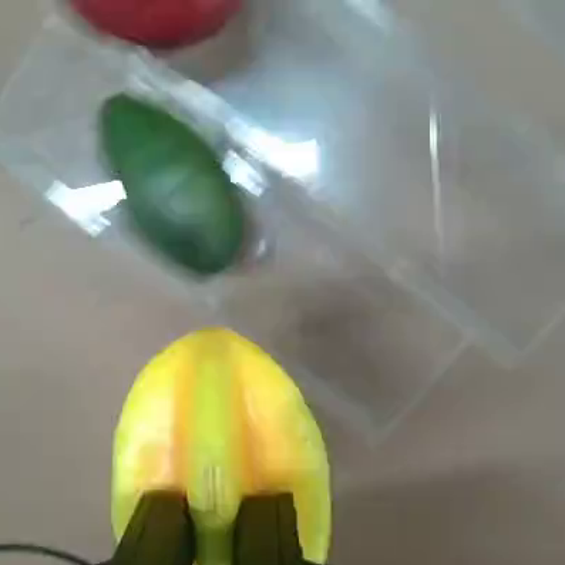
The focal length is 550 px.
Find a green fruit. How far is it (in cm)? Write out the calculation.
Pixel: (185, 209)
Opposite edges: (128, 96), (216, 273)
Span in pixels = √((216 − 128)² + (273 − 96)²) = 198 px
Actual span ≈ 9.2 cm
Distance = focal length × actual span ÷ span in pixels = 550 × 9.2 ÷ 198 = 25.6 cm
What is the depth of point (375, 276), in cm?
33.4
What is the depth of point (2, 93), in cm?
32.2
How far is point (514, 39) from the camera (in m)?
0.299
